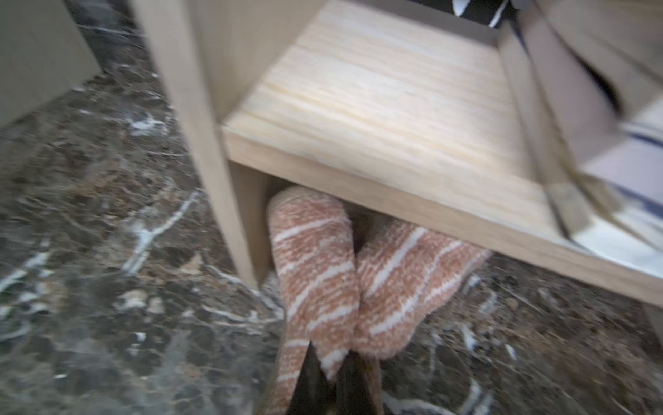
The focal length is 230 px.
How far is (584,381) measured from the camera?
0.16 meters

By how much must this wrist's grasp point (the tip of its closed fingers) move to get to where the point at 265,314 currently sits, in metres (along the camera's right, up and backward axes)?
(-0.041, -0.010, -0.053)

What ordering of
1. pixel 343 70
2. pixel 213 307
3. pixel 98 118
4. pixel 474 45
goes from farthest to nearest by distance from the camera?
pixel 98 118 → pixel 213 307 → pixel 474 45 → pixel 343 70

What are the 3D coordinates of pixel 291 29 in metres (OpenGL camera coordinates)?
(-0.014, 0.067, -0.091)

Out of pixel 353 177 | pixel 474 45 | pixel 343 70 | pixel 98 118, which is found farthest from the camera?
pixel 98 118

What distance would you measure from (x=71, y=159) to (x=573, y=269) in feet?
1.02

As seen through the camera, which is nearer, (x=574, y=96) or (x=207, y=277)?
(x=574, y=96)

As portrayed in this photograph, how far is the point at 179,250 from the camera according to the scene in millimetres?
161

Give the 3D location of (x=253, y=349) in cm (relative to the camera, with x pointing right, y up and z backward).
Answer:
(-4.4, -7.5, -13.8)

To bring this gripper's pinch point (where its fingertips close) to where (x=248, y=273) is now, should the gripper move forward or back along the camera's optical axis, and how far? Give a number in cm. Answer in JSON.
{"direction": "forward", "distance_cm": 4.1}

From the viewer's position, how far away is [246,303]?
15.0cm

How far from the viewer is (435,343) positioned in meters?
0.16

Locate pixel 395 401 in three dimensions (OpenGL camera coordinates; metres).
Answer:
(0.039, -0.103, -0.135)

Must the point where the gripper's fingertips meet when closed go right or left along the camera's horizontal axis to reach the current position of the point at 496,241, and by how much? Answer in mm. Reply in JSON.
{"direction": "right", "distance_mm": 54}

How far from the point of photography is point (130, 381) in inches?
4.82

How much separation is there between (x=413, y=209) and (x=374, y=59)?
66 millimetres

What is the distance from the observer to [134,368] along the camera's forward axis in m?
0.12

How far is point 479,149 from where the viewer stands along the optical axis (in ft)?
0.27

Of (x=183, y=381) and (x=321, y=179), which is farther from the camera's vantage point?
(x=183, y=381)

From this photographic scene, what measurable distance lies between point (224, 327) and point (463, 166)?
0.15 metres

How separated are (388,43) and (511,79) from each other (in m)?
0.06

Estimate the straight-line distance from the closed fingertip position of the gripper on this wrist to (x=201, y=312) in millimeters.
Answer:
93

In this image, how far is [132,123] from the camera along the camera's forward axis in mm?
216

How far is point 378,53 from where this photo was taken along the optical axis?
0.10m

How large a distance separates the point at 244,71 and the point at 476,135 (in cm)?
8.2

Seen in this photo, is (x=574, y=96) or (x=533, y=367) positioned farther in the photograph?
(x=533, y=367)

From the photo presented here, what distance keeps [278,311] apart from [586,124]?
15.8 cm
